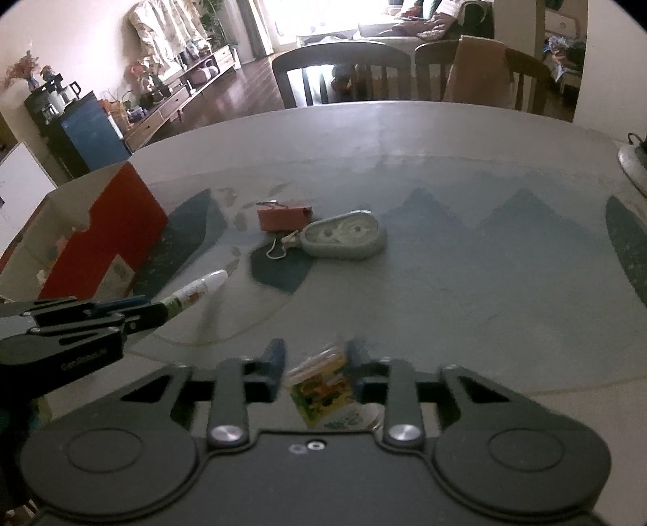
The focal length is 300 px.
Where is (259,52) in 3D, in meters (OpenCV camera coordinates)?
(-0.913, -3.523, 3.711)

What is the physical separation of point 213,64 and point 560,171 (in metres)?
4.135

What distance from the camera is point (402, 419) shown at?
0.063 metres

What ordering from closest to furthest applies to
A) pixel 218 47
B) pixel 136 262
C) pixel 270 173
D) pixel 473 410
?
pixel 473 410 → pixel 136 262 → pixel 270 173 → pixel 218 47

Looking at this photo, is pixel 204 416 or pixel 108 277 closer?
pixel 204 416

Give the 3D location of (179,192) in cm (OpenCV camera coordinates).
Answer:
(-21.3, -13.1, 42.0)

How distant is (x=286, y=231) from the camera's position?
1.037 feet

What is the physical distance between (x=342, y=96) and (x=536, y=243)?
2.411m

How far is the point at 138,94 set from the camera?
7.628ft

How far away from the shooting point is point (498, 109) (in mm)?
397

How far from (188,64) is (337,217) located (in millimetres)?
3986

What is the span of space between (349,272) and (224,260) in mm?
135

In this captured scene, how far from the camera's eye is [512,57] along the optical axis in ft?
1.885

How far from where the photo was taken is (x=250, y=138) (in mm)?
468

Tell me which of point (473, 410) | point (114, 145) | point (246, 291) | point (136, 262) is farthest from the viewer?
point (114, 145)

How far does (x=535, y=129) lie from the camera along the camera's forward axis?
0.351 m

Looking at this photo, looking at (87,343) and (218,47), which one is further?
(218,47)

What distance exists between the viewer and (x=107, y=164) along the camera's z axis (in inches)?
72.84

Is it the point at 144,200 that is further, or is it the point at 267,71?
the point at 267,71

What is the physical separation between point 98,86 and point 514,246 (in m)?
3.262

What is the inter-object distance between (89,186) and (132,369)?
0.294 metres

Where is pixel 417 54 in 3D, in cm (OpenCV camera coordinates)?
(29.2, -64.6, 66.1)

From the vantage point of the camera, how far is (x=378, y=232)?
10.69 inches
